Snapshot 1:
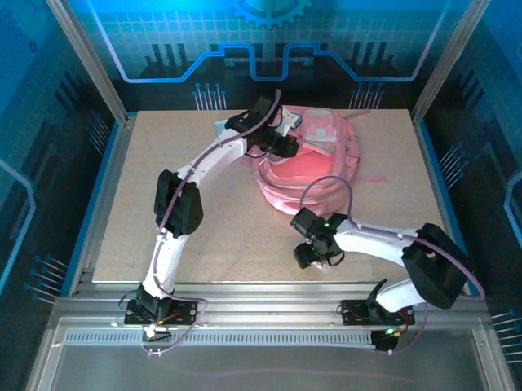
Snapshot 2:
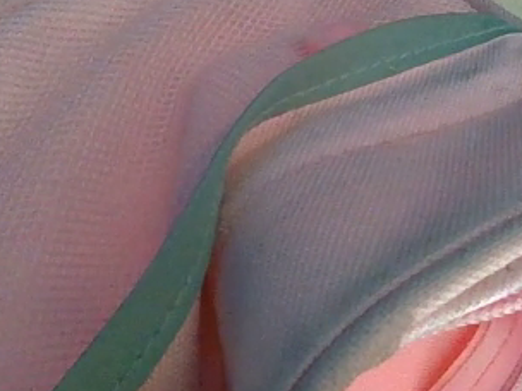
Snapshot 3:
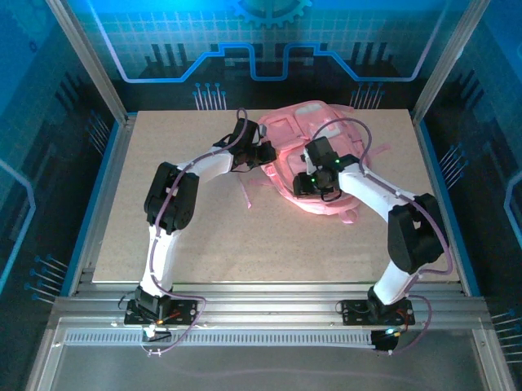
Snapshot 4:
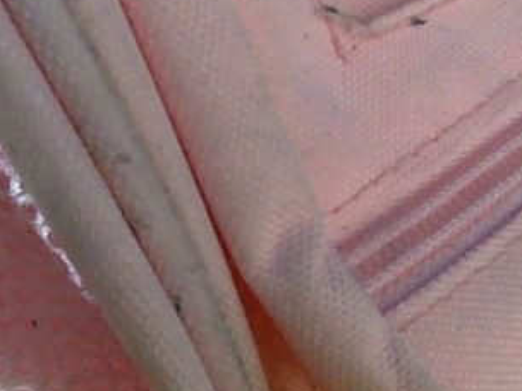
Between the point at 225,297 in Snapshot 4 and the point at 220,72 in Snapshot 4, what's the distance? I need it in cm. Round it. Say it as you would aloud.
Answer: Three centimetres.
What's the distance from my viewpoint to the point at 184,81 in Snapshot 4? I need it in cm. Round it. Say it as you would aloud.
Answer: Eight centimetres.
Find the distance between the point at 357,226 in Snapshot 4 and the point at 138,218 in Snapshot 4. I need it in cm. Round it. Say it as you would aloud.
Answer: Four centimetres.
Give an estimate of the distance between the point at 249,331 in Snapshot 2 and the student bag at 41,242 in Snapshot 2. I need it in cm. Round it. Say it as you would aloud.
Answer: Six centimetres.
